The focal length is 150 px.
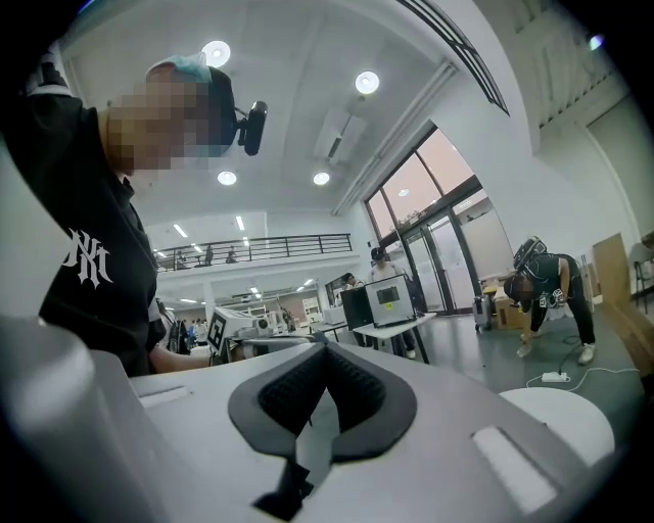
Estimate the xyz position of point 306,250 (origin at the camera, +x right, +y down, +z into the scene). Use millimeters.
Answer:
(-739, -586, 5757)

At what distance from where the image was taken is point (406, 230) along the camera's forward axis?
430.5 cm

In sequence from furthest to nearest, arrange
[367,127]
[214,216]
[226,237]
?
1. [226,237]
2. [214,216]
3. [367,127]

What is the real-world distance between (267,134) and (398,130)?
3605 mm

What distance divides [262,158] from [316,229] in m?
3.291

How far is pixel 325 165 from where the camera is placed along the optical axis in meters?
4.989

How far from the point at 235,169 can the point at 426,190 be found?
580.9 cm

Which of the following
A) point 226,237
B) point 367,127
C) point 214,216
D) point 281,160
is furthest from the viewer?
point 226,237

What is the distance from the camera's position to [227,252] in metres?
4.937

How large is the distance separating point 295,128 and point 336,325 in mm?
5166

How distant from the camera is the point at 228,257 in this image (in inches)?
189.17

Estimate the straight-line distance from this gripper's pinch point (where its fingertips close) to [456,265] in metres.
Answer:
4.302

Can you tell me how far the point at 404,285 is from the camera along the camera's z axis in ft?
4.677

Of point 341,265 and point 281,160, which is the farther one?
point 341,265

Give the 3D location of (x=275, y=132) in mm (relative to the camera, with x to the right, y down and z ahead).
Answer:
(-1428, -3819, 3464)

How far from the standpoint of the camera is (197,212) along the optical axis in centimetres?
500.0

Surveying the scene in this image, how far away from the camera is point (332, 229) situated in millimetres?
6545

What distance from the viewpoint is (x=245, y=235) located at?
6964 millimetres

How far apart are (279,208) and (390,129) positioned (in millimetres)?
4862

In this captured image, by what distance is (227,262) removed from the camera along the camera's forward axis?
4.782 meters

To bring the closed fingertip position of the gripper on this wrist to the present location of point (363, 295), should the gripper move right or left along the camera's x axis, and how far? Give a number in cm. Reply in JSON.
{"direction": "right", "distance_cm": 47.3}

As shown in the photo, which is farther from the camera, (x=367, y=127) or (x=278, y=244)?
(x=278, y=244)

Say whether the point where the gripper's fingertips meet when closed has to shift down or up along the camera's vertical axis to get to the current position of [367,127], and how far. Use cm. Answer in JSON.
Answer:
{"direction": "up", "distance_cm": 418.6}

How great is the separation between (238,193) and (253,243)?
2.051 m

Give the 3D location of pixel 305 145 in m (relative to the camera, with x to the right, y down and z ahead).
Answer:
(-0.649, -3.807, 4.115)

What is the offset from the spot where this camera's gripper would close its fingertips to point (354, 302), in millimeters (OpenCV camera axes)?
(354, 395, 1737)

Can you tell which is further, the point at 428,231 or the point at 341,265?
the point at 341,265
